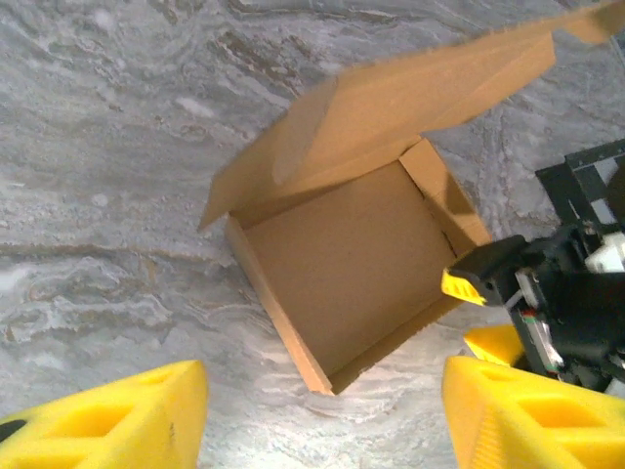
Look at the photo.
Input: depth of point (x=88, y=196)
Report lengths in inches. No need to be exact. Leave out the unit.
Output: 11
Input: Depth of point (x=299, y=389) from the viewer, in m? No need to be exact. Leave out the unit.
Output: 0.29
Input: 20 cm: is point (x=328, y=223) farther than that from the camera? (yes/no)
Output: Yes
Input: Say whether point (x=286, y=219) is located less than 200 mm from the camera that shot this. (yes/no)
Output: No
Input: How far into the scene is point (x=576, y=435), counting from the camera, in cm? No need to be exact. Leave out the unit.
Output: 6
